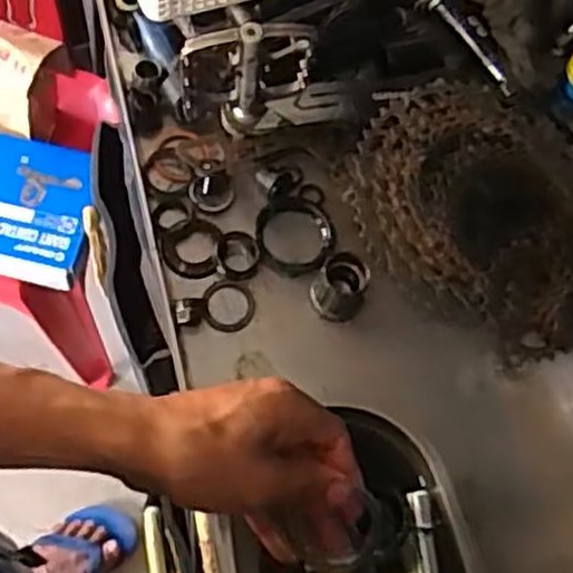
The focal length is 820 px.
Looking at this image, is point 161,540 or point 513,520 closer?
point 513,520

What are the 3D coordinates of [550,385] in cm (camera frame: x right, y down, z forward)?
(19.3, 7.0, 63.5)

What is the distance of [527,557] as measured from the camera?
0.593m

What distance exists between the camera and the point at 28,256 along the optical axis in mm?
982

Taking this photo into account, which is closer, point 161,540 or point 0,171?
point 161,540

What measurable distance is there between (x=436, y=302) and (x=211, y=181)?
0.195 m

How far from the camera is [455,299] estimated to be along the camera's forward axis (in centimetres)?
62.8

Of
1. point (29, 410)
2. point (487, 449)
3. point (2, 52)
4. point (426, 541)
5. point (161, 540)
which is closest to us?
point (29, 410)

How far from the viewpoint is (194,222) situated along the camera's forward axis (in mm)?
632

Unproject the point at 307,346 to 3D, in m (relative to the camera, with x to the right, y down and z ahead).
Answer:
(0.014, 0.041, 0.609)

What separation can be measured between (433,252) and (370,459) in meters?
0.157

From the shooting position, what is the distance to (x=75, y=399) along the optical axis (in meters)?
0.425

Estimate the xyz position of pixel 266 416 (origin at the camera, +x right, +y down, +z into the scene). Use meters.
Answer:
(-0.011, 0.067, 0.453)

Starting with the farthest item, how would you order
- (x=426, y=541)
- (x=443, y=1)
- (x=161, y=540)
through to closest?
(x=161, y=540), (x=443, y=1), (x=426, y=541)

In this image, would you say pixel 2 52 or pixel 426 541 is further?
pixel 2 52

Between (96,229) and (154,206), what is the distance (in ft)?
1.127

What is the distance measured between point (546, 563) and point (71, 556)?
2.867ft

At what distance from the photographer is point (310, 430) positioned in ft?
1.576

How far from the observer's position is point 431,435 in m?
0.617

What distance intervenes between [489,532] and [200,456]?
0.258 meters

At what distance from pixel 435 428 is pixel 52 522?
90.2 centimetres

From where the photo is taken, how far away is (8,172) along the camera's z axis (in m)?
1.015

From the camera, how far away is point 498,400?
0.627 meters
